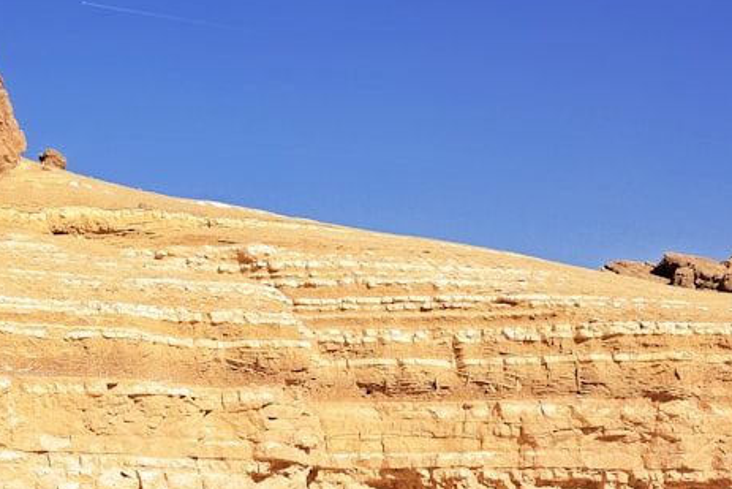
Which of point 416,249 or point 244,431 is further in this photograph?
point 416,249

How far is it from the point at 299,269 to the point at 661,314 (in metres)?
6.04

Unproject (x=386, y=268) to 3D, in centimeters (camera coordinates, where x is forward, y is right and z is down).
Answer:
(2058, 34, 42)

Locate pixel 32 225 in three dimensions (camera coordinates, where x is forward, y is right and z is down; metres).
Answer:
(20.76, -5.86, -0.34)

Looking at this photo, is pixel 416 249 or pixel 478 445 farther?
pixel 416 249

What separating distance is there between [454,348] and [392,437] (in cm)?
179

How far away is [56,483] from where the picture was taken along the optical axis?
15.9 m

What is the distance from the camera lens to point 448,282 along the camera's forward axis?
20.4m

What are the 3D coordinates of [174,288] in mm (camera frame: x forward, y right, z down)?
(18890, -3045, 702)

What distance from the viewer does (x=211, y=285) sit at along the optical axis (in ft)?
63.2

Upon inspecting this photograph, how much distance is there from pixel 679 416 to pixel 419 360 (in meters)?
4.18

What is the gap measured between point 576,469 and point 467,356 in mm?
2452

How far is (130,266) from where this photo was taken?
1962 centimetres

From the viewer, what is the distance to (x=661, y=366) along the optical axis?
1954 centimetres

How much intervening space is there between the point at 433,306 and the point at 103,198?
6.78 metres

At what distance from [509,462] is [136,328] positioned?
20.2ft

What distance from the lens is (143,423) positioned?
55.5 ft

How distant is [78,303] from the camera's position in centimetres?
1768

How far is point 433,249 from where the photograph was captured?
23.2 m

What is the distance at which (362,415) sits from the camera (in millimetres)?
19003
